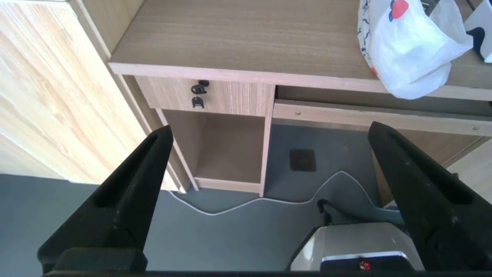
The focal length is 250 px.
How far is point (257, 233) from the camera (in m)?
0.93
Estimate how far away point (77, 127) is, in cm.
63.6
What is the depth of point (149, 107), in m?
0.56
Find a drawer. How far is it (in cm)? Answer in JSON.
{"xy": [231, 97], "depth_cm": 51.3}
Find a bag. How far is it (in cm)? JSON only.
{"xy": [412, 41], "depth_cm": 33.8}
